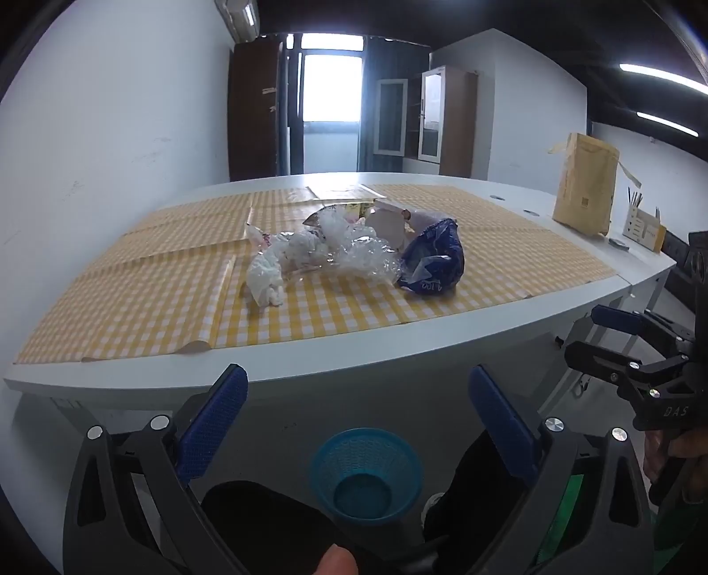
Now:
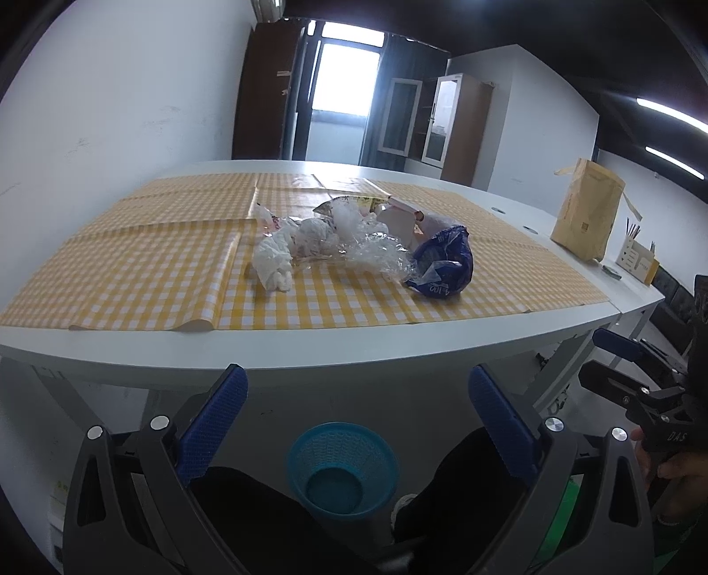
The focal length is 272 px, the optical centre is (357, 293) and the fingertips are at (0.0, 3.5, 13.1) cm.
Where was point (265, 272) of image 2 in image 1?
[257, 289]
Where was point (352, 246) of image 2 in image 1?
[339, 254]
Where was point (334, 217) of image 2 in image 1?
[322, 227]
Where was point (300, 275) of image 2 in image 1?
[293, 288]
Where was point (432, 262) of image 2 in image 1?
[421, 259]
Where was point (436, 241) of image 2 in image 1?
[424, 237]
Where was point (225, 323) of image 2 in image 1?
[221, 341]
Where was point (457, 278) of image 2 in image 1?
[449, 272]
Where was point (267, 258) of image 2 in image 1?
[257, 275]
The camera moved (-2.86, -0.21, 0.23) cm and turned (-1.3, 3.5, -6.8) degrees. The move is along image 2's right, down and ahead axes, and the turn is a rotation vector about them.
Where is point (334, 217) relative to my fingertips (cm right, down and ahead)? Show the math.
In image 1: (322, 227)
Lens distortion: small
Corrected for the turn = (322, 227) rotated by (1.3, -3.5, 6.8) degrees = (313, 215)
Shift in x = 313 - 334 = -21 px
Pixels from centre = 313 - 357 = -44 px
Depth = (focal length * move right - pixels from centre * move ahead) / shift = (272 * (-2.86) - (-44) * 0.23) / (-21) = (-777.92 - (-10.12)) / (-21) = -767.8 / (-21) = 36.6 cm
Right of the camera ~ -3.2 cm
Down from the camera ~ -10.6 cm
From the fingertips = (right, down, depth) - fingertips = (-3.2, -10.6, 36.6) - (0.0, 3.5, 13.1) = (-3.2, -14.1, 23.5) cm
Between the fingers? no
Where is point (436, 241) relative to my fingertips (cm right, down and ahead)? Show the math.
In image 1: (424, 237)
Lens distortion: small
Corrected for the turn = (424, 237) rotated by (1.3, -3.5, 6.8) degrees = (413, 239)
Shift in x = 413 - 436 = -23 px
Pixels from centre = 413 - 357 = 56 px
Depth = (focal length * move right - pixels from centre * move ahead) / shift = (272 * (-2.86) - 56 * 0.23) / (-23) = (-777.92 - 12.88) / (-23) = -790.8 / (-23) = 34.4 cm
Right of the camera ~ 10.5 cm
Down from the camera ~ -6.9 cm
From the fingertips = (right, down, depth) - fingertips = (10.5, -6.9, 34.4) - (0.0, 3.5, 13.1) = (10.5, -10.4, 21.3) cm
Between the fingers? no
